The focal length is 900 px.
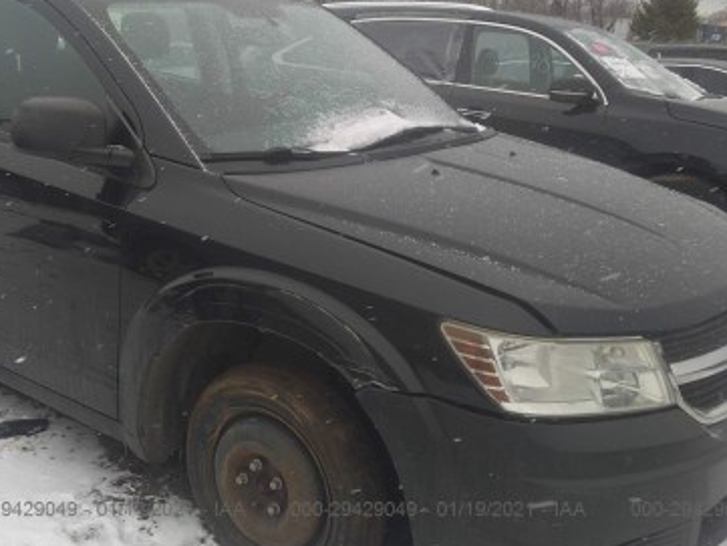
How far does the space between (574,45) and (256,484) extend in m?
4.62

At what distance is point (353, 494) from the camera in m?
2.46

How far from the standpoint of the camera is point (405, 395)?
7.54 feet

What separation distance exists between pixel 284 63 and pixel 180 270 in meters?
1.09

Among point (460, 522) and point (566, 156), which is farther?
point (566, 156)

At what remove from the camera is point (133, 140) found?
9.02 feet

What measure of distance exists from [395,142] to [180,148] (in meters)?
0.84

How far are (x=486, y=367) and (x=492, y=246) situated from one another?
369 mm

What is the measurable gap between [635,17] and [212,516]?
50066 millimetres

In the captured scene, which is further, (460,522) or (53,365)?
(53,365)

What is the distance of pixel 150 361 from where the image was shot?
2.74 m

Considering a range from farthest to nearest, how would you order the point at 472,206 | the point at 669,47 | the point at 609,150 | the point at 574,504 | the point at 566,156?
the point at 669,47
the point at 609,150
the point at 566,156
the point at 472,206
the point at 574,504

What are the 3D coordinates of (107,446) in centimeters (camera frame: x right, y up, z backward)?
(-100, -68, -344)

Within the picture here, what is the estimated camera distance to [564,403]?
7.45 feet

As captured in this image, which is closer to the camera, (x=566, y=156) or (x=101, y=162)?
(x=101, y=162)

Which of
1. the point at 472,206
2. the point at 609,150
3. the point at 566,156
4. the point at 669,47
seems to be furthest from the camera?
the point at 669,47

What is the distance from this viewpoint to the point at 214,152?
9.00ft

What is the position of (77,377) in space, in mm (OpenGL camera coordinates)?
(-966, -355, -2968)

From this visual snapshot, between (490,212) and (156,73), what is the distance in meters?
1.16

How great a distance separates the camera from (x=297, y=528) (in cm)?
263

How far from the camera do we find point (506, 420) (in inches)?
87.9

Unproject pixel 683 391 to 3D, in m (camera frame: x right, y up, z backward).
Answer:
(0.83, -0.31, -2.44)

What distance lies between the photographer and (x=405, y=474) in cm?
235
